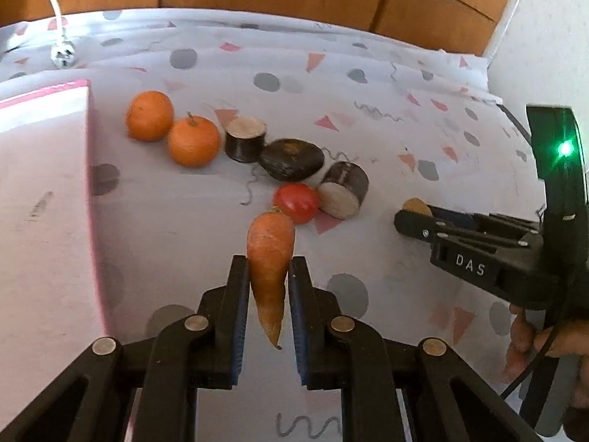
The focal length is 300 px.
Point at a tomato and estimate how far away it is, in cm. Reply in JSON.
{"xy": [297, 200], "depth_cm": 19.8}
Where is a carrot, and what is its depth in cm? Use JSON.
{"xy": [270, 236], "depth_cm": 11.9}
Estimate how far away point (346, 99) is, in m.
0.35
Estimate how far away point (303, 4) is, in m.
0.45
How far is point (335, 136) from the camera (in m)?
0.29
